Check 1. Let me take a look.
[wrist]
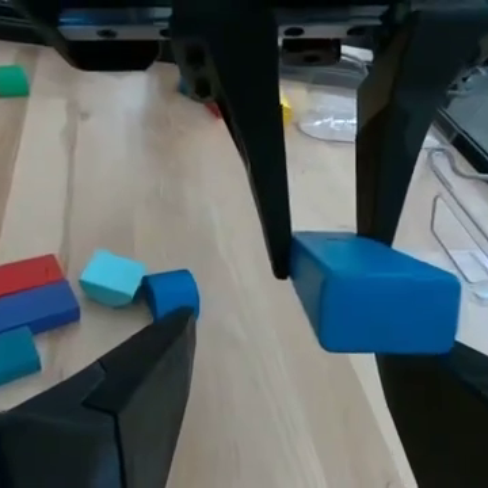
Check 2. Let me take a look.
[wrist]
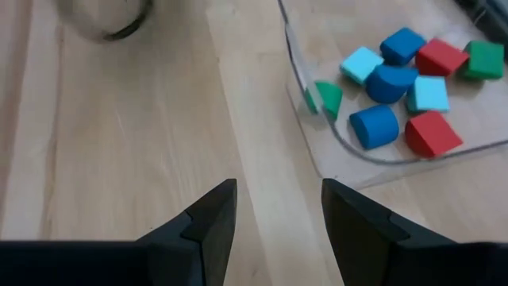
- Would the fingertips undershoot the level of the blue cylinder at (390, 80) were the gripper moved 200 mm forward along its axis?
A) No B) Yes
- A
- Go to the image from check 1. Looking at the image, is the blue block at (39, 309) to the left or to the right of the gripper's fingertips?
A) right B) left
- B
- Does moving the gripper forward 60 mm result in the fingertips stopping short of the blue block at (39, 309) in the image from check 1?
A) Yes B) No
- A
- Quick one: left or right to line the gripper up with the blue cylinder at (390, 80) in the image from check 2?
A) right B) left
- A
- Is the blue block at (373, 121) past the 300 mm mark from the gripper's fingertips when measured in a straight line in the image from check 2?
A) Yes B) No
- B
